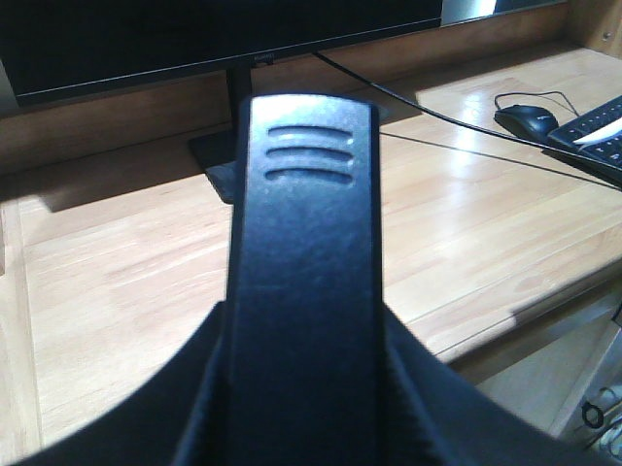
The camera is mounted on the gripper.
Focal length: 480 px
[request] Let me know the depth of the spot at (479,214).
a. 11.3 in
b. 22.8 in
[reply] b. 22.8 in
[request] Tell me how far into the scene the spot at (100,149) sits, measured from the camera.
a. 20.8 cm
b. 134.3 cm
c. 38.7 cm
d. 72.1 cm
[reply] d. 72.1 cm
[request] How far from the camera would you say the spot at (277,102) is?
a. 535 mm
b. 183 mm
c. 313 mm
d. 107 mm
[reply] d. 107 mm
